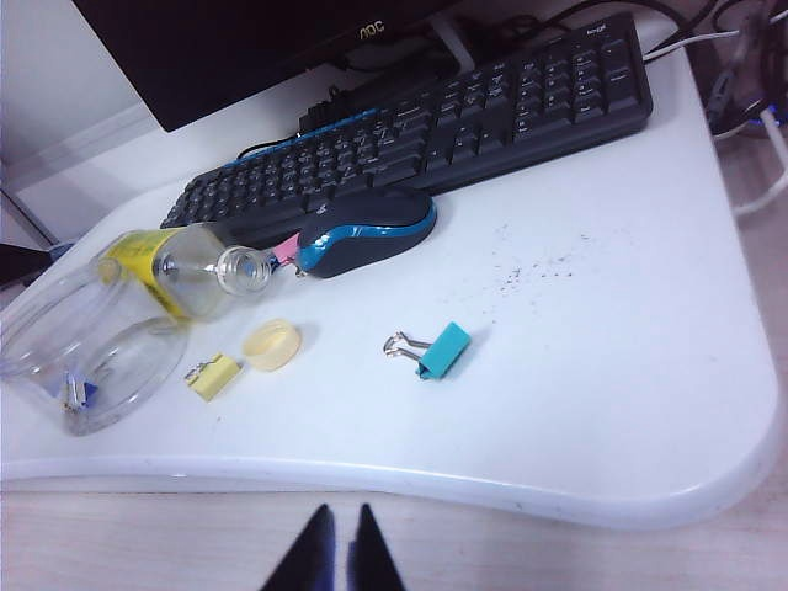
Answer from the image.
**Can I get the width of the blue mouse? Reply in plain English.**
That'd be about 46mm.

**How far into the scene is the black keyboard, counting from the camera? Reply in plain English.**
Estimated at 364mm.

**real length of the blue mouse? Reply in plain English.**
close to 91mm

